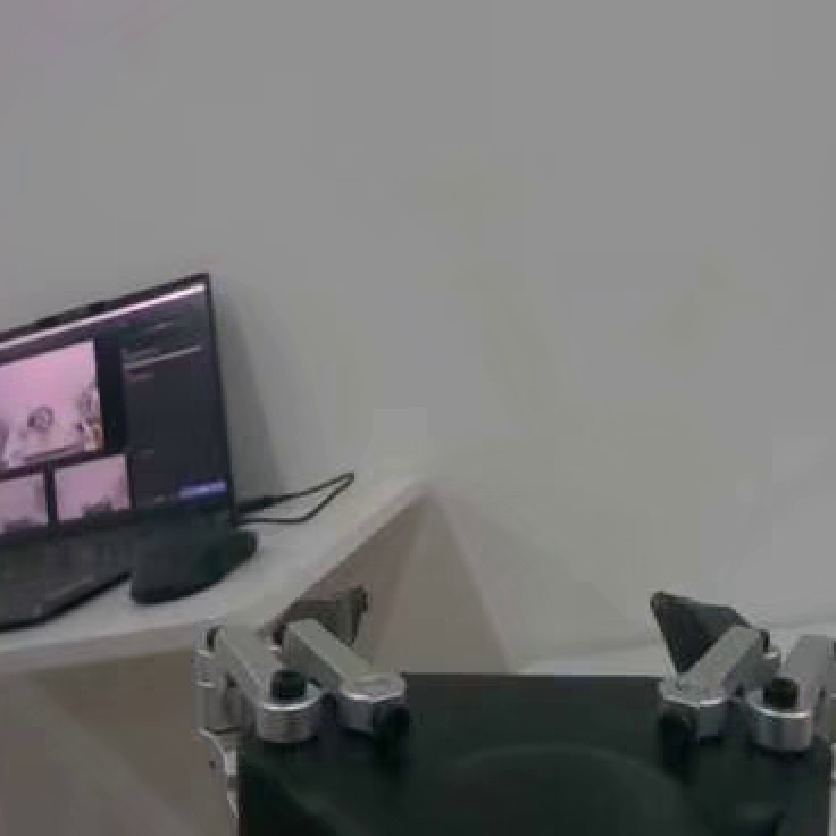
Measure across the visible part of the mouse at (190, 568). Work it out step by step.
Actual size: about 8.7 cm
Edges: (130, 585), (255, 550)
Size in pixels = sqrt((255 - 130)^2 + (585 - 550)^2) = 130 px
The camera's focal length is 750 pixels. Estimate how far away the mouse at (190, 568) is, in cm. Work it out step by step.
Depth = focal length * actual size / size in pixels = 750 * 8.7 / 130 = 50.2 cm
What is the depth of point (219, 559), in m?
0.514
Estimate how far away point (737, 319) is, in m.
0.672
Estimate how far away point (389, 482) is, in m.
0.740
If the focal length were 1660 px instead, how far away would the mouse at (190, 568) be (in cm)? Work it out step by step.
Depth = focal length * actual size / size in pixels = 1660 * 8.7 / 130 = 111.1 cm
